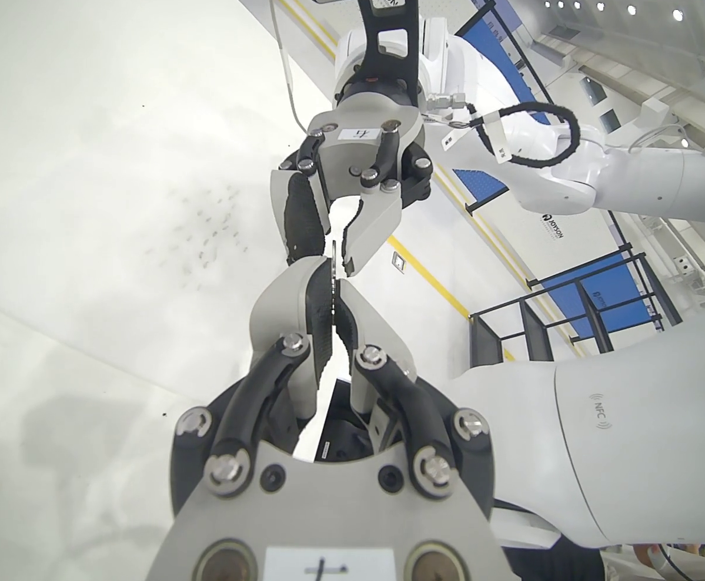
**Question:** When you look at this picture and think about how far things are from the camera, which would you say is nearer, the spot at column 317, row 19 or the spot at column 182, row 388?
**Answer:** the spot at column 182, row 388

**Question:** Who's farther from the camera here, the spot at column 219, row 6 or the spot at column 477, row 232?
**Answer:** the spot at column 477, row 232

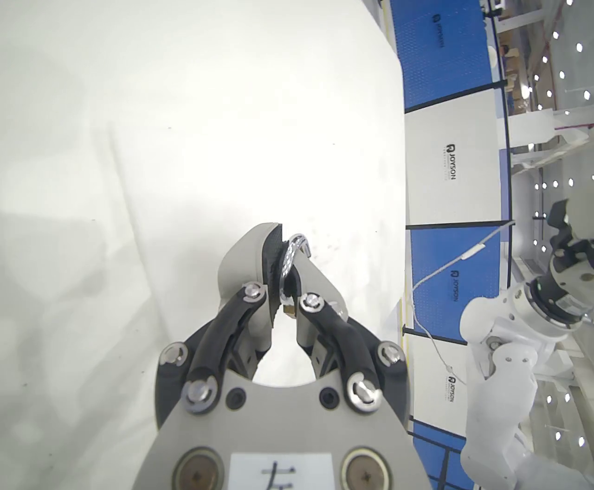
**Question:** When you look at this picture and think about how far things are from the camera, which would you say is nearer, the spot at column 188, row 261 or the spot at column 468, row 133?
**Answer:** the spot at column 188, row 261

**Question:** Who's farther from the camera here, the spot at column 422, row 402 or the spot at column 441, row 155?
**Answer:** the spot at column 422, row 402

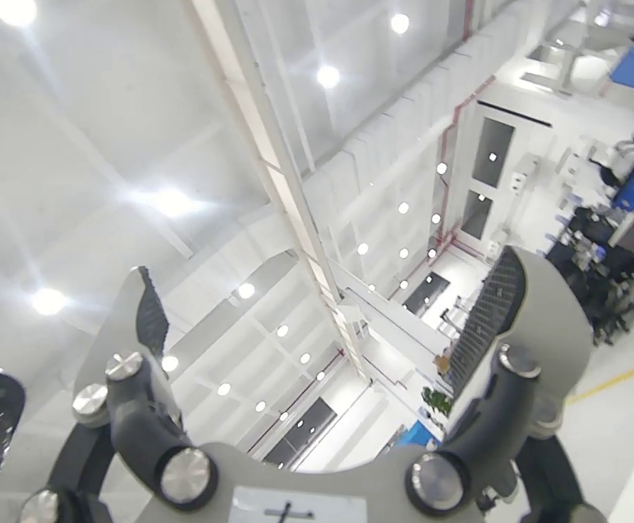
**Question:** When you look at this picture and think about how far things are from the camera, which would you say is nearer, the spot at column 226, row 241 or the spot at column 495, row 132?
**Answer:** the spot at column 226, row 241

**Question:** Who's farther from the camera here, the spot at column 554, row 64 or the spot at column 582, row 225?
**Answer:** the spot at column 554, row 64

